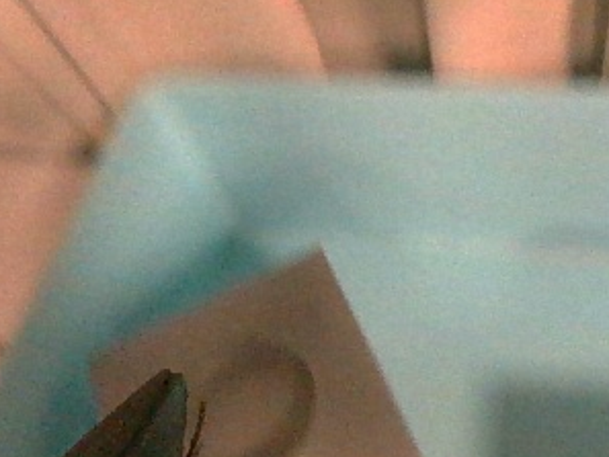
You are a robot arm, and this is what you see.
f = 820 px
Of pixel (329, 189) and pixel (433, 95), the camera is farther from pixel (329, 189).
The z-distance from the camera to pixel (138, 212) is thirty-four centimetres.
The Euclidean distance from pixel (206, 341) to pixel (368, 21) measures fourteen centimetres.
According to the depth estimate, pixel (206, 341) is twenty-nine centimetres from the camera.
